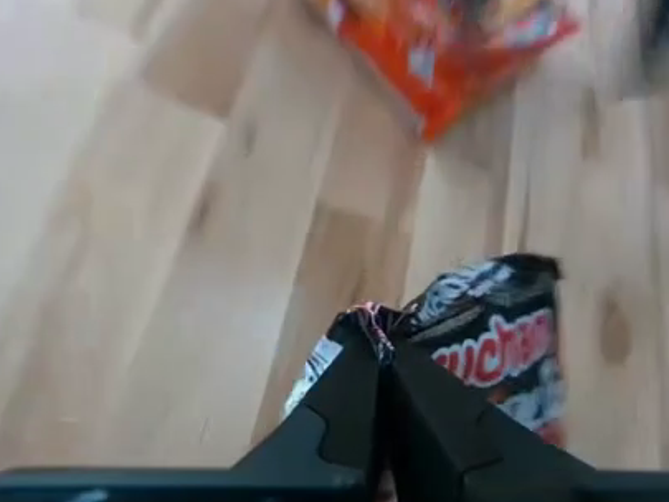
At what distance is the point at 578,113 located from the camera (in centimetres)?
30.1

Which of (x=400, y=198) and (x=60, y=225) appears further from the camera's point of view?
(x=400, y=198)

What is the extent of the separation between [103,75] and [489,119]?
7.07 inches

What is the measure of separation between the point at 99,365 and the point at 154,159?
7.8cm

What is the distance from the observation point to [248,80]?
0.752 ft

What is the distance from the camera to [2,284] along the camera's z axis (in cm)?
16.5

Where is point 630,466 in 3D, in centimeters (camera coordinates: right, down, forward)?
(12.4, 9.1, 22.0)

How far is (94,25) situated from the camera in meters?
0.213

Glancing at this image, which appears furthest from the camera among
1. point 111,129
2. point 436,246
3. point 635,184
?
point 635,184

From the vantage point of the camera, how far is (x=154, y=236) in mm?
188

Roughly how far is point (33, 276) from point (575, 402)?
21.2 cm

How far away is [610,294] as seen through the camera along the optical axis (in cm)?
25.5

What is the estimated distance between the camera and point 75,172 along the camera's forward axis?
0.614 ft

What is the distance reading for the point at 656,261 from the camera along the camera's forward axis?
27.6 cm

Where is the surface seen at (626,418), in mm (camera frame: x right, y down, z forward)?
(128, 73, 229)

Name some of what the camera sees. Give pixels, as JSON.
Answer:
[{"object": "dark noodle packet", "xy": [506, 357]}]

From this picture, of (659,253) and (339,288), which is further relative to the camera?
(659,253)

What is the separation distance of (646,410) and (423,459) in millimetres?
210
